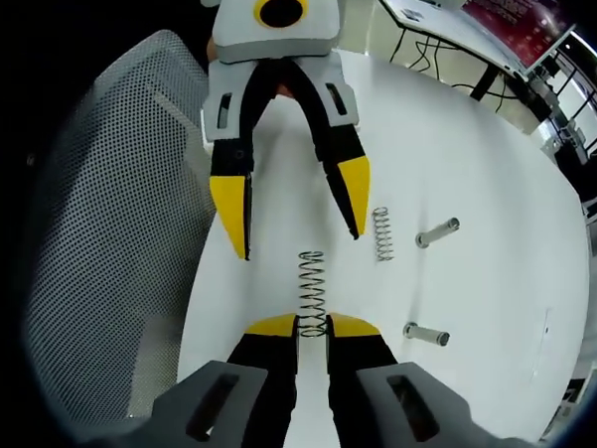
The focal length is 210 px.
From where the camera stands, is point [197, 293] or point [480, 171] closer?

point [197, 293]

Pick the nearer of point [396, 255] and point [450, 227].

point [450, 227]

How far away from the viewer does point [227, 53] sit? In centimeters, please. Just the number.

9.0

Report the depth value at point [304, 373]. In centimeters, please. Just the number.

15.4

In three-dimensional space, how far apart are point [197, 293] and point [480, 171]? In centimeters, please. Just the number.

40.5

